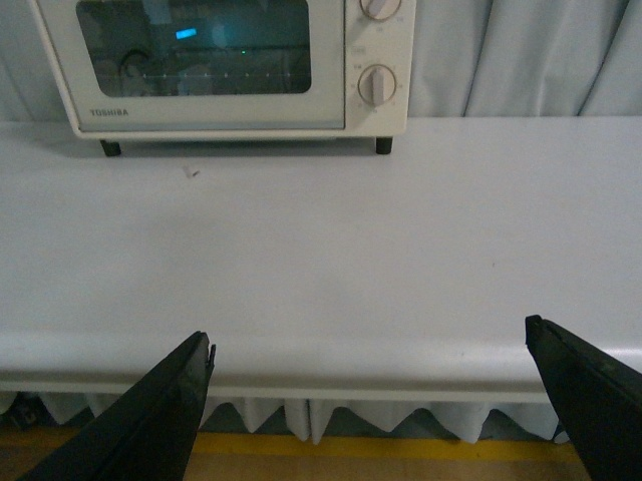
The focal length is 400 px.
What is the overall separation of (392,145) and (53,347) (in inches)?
15.35

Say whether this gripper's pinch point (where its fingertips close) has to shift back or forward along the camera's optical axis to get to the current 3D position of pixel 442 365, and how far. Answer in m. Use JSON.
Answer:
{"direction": "forward", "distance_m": 0.130}

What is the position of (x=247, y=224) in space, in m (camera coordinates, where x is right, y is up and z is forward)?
(-0.065, 0.018, 0.349)

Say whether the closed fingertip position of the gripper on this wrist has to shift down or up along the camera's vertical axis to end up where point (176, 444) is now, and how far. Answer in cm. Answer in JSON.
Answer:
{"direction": "down", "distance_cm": 1.9}

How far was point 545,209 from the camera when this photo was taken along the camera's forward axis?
1.183 feet

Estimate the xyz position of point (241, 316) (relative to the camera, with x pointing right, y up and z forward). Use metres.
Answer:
(-0.051, -0.045, 0.255)

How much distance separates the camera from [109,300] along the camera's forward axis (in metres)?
0.270

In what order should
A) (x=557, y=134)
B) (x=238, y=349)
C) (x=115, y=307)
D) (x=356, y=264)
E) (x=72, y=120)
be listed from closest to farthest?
(x=238, y=349) < (x=115, y=307) < (x=356, y=264) < (x=72, y=120) < (x=557, y=134)

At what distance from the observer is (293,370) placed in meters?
0.234

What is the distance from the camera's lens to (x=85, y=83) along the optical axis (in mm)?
408

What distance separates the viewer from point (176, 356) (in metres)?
0.087

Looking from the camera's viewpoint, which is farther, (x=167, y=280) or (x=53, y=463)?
(x=167, y=280)

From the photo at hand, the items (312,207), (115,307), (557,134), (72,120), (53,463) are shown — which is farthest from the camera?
(557,134)

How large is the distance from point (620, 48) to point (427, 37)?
23.9 cm

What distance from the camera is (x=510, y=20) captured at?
473 millimetres

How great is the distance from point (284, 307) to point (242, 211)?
0.135m

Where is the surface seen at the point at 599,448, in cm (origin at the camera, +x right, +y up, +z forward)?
(5.5, -4.0, 7.9)

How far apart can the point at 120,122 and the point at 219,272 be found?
0.804 feet

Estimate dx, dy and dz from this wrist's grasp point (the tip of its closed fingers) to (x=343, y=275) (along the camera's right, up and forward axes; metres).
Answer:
(0.008, 0.001, 0.190)

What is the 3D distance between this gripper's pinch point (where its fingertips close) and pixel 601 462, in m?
0.056

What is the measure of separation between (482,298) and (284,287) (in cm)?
13.4

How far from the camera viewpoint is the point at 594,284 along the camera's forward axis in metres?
0.276

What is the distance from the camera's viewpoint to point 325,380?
235 millimetres

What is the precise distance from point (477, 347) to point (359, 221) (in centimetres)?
15.8

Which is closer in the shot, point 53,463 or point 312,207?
point 53,463

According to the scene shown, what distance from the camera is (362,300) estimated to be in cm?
26.6

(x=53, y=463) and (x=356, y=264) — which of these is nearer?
(x=53, y=463)
